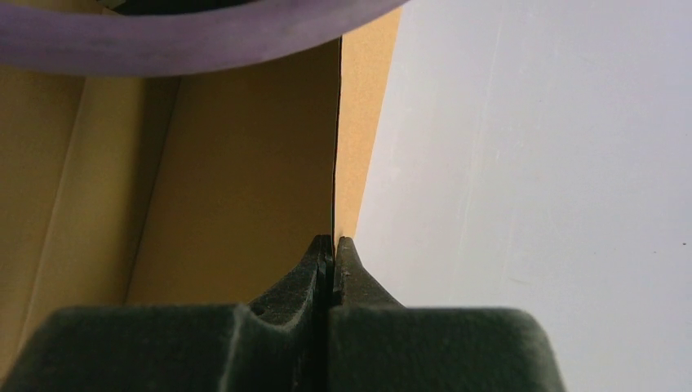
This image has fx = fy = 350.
Input: In this image, which is closer: the spot at pixel 395,223 or the spot at pixel 179,276?
Output: The spot at pixel 179,276
Input: In this image, which is closer: the spot at pixel 575,25 or the spot at pixel 668,144?
Output: The spot at pixel 668,144
Input: In this image, which is closer: the spot at pixel 392,299 or the spot at pixel 538,142?
Output: The spot at pixel 392,299
